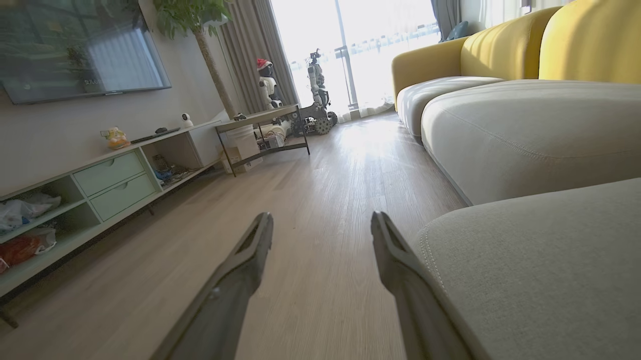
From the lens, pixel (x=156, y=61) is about 2.2 meters away.
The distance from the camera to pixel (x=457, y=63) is 2.3 meters.
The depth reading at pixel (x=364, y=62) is 3.5 meters.
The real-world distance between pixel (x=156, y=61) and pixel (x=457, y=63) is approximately 2.8 meters.
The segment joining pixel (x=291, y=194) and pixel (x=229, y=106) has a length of 1.8 meters.
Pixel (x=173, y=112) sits 2.3 meters from the camera.
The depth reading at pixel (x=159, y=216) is 1.8 meters.
